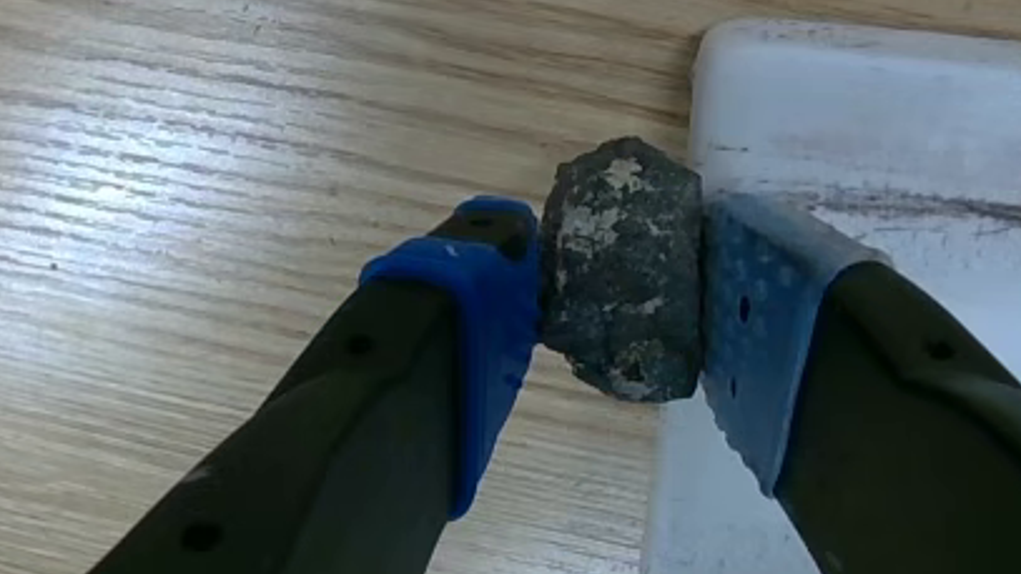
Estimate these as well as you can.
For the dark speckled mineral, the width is 21 mm.
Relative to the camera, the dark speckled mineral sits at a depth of 129 mm.
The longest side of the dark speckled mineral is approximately 35 mm.
